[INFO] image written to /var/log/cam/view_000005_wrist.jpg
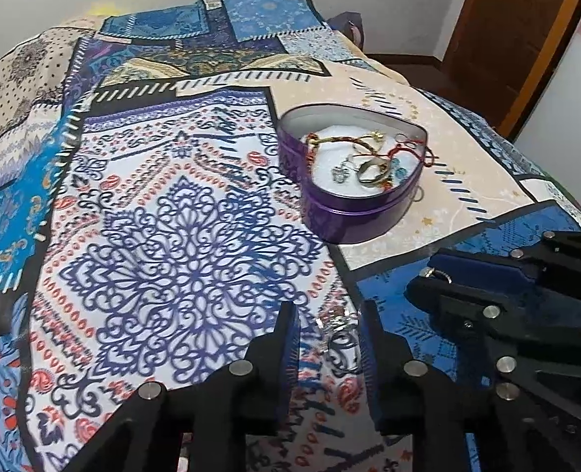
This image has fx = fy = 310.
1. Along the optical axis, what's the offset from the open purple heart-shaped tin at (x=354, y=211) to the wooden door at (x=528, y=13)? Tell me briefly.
77.6 cm.
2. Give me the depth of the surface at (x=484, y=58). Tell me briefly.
Somewhere near 136.8 cm.
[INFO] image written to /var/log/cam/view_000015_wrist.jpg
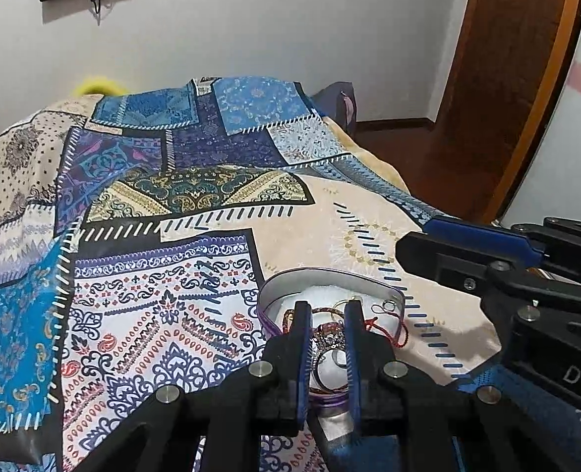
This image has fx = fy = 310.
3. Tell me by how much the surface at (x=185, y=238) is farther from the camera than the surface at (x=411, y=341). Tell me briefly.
The surface at (x=185, y=238) is farther by 6.1 cm.
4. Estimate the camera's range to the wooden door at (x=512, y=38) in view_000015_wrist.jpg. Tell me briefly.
It's roughly 109.5 cm from the lens.
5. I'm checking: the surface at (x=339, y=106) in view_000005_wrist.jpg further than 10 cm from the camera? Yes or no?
Yes.
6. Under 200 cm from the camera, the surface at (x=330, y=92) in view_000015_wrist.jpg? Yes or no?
Yes.
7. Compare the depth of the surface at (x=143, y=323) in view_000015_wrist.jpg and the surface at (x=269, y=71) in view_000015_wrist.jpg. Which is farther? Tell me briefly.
Probably the surface at (x=269, y=71) in view_000015_wrist.jpg.
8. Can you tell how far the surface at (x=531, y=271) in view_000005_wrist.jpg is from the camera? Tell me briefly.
The surface at (x=531, y=271) in view_000005_wrist.jpg sits about 11.0 cm away.
